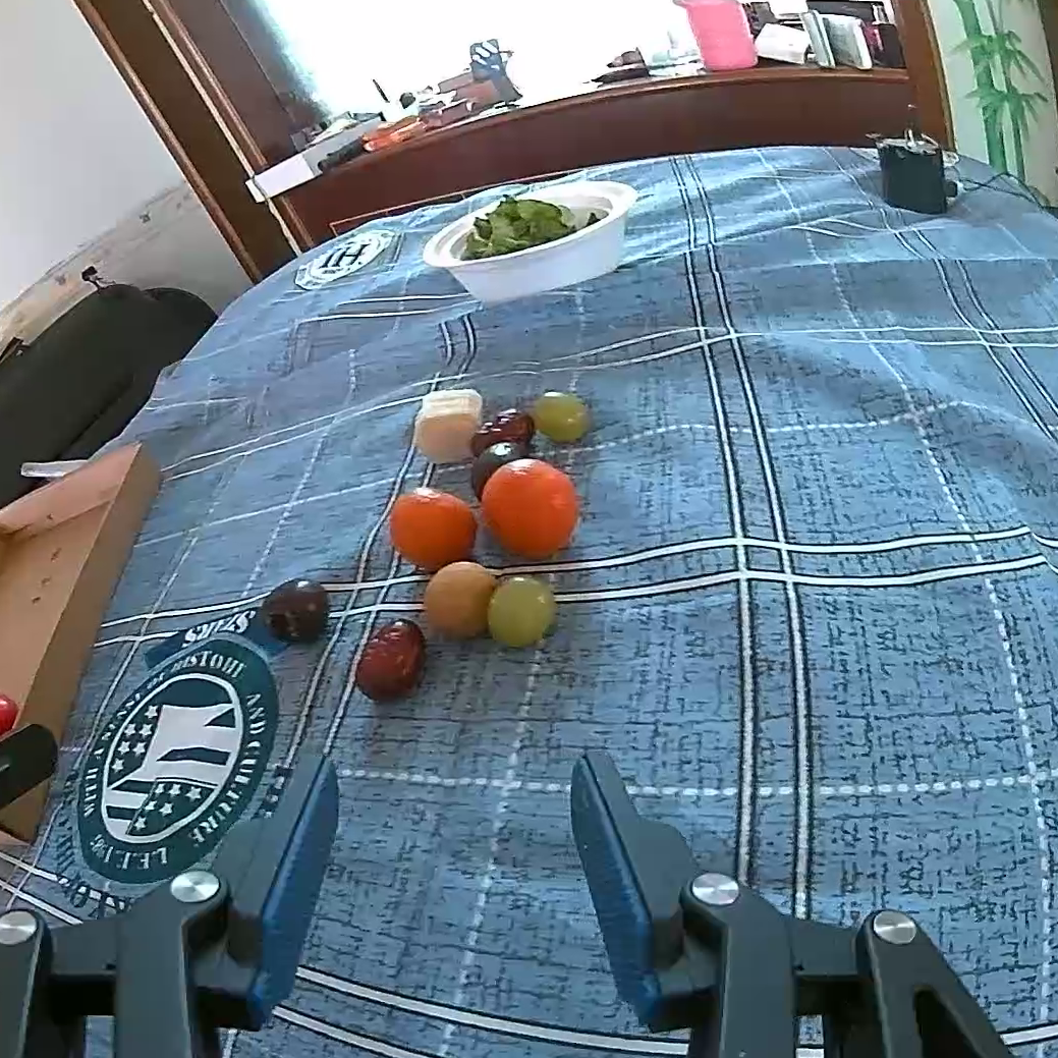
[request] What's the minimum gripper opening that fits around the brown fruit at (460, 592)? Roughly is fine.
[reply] 2 cm
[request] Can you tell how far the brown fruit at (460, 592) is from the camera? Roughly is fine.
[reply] 21 cm
